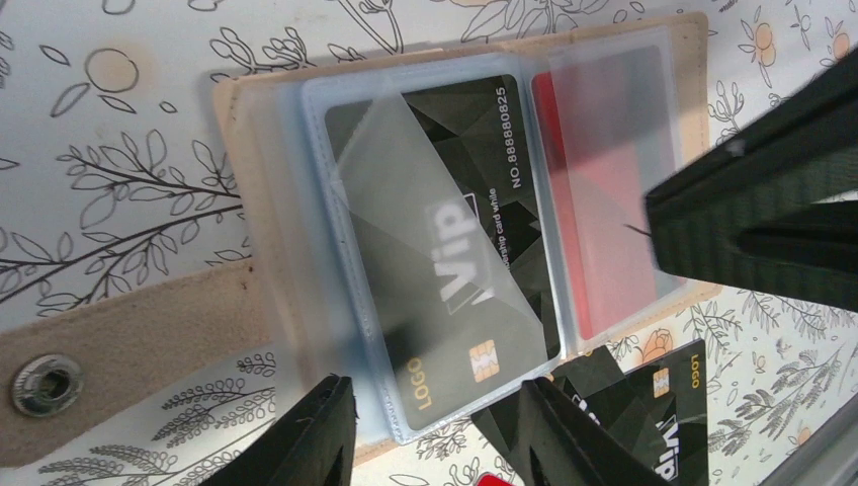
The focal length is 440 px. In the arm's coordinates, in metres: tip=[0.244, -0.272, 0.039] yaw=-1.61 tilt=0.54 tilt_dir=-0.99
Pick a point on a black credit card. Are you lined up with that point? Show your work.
Black credit card: at (462, 346)
Where the gripper would land: (404, 365)
Offset right in the image ≈ 0.018 m
Offset up in the image ≈ 0.002 m
Image right, in the arm's axes = (cos(yaw), sin(yaw)) = (cos(-1.61), sin(-1.61)) = (-0.039, -0.999)
Image up, in the arm's axes = (-sin(yaw), cos(yaw)) = (0.999, -0.039)
Move = offset right × image right + offset up × image up = 0.018 × (-0.039, -0.999) + 0.002 × (0.999, -0.039) = (0.001, -0.018) m
New position = tip + move = (0.244, -0.272) + (0.001, -0.018) = (0.245, -0.290) m
Distance to move = √(0.001² + (-0.018)²) = 0.018 m
Lined up (within 0.02 m)? 0.018 < 0.02, so yes
